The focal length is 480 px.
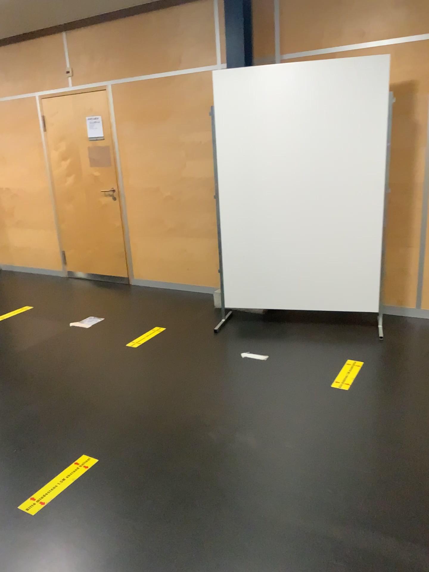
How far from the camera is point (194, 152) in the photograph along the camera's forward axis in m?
4.47

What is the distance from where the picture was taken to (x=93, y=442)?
2.43m

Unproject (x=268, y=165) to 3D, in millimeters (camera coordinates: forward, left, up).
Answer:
(3514, -403, 845)

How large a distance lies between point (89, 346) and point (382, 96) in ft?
9.03

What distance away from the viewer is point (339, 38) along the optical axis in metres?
3.57

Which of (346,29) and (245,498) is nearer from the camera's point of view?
(245,498)

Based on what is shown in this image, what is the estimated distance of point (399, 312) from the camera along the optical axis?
385cm

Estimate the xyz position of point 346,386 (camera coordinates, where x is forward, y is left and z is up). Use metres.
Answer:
(2.80, -0.78, -0.63)

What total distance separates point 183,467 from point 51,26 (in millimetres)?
4048

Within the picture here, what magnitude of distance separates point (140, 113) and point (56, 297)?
201 centimetres

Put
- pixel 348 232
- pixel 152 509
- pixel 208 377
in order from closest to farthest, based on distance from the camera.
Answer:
pixel 152 509 < pixel 208 377 < pixel 348 232

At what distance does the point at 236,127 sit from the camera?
348 cm

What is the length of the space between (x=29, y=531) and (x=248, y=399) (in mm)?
1319

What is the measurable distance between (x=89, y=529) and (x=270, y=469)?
813 millimetres

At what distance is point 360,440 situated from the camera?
233 cm

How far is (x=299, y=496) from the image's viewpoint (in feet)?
6.54

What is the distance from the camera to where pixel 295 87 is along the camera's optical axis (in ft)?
10.9

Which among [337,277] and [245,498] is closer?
[245,498]

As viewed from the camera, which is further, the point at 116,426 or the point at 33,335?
the point at 33,335

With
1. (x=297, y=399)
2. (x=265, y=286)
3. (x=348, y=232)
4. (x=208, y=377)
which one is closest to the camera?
(x=297, y=399)

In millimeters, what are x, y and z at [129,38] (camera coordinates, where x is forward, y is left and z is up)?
(4453, 786, 2264)

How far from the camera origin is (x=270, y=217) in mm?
3627

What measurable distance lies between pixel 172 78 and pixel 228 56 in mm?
734
